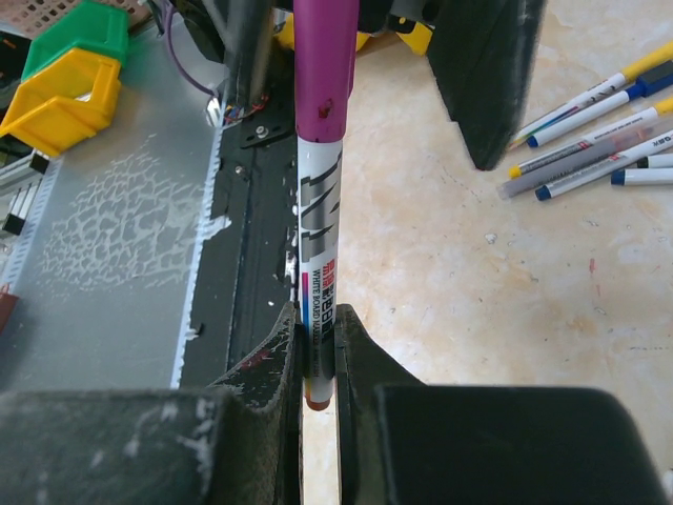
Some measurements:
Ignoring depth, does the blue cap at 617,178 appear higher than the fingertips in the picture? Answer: Yes.
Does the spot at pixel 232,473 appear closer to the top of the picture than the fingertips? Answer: No.
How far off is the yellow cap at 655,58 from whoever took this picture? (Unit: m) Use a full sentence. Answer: The yellow cap at 655,58 lies at roughly 0.292m from the camera.
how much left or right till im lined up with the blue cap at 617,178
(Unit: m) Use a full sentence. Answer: In the left-right direction, the blue cap at 617,178 is displaced from the claw by 0.192m to the right.
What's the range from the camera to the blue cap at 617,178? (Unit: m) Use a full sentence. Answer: The z-distance from the camera to the blue cap at 617,178 is 0.273m.
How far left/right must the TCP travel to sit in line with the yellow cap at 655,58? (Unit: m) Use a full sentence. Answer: The left/right gap between the gripper fingers and the yellow cap at 655,58 measures 0.233m to the right.
